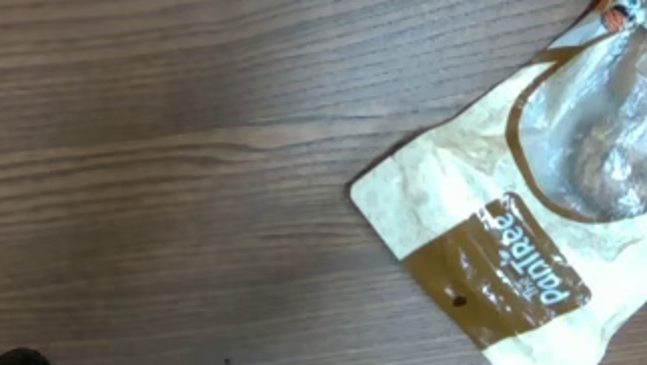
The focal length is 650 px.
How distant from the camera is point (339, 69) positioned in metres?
0.323

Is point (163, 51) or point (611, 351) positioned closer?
point (163, 51)

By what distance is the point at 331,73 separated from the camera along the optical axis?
0.323 m

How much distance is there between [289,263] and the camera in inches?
13.11

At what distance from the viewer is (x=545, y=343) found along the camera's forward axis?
32.7 cm

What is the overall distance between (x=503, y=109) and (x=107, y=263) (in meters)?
0.212

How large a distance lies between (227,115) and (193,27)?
4.6 cm

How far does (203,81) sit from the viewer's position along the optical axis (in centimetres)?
32.2

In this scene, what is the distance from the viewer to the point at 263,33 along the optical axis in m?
0.320

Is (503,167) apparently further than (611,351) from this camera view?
No

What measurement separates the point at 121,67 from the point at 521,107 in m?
0.199

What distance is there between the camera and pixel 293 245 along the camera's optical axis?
0.332 meters

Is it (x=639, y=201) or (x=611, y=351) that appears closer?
(x=639, y=201)

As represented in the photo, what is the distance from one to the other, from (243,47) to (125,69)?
0.058 meters

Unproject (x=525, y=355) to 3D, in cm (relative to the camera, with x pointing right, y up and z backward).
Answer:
(10.4, -8.9, -33.1)

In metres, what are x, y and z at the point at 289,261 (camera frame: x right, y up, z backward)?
(-0.017, -0.040, -0.333)

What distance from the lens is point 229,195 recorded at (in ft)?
1.077

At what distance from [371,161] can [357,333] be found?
0.293ft

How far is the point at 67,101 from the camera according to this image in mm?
321

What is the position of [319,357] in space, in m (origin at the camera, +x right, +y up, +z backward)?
(-0.001, -0.090, -0.339)
